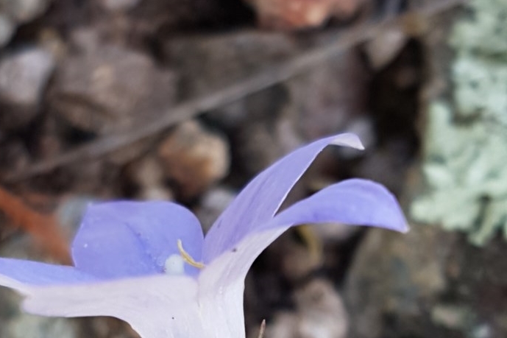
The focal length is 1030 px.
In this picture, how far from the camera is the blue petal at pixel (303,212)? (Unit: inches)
2.2 inches
